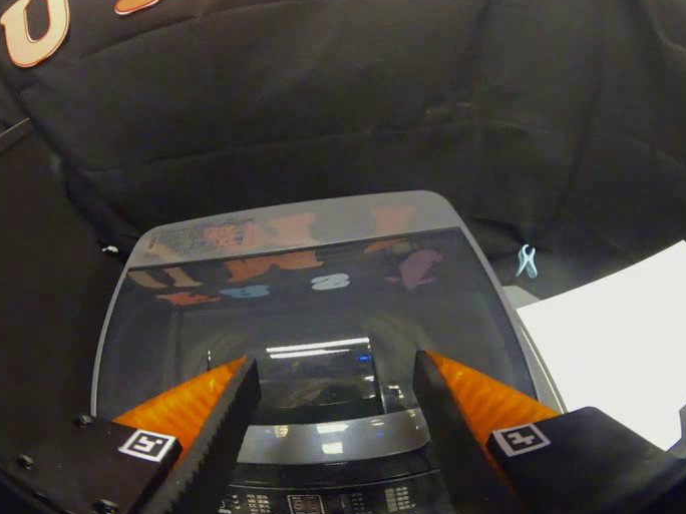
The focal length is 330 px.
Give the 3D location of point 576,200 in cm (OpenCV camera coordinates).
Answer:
(75.1, -19.0, 84.8)

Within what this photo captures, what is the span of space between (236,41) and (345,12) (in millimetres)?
248

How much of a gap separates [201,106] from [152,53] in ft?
0.671

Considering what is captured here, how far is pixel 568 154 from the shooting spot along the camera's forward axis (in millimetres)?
758

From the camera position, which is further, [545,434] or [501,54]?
[501,54]

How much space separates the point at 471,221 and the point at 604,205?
46.6 cm

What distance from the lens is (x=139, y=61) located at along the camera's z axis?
0.515 meters

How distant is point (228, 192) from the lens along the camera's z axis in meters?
0.842

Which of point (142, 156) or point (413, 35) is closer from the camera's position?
point (413, 35)

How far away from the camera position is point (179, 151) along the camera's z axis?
72.6cm

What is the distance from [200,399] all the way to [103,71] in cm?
86.9

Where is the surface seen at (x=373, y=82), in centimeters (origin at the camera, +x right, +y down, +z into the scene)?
(7.3, -45.3, 64.7)

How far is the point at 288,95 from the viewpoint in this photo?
652 mm

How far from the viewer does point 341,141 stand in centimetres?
75.9

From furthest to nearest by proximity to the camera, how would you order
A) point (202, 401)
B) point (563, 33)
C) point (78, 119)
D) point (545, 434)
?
point (78, 119), point (563, 33), point (202, 401), point (545, 434)

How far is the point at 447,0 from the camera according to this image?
48.3 centimetres

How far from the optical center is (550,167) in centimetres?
80.9
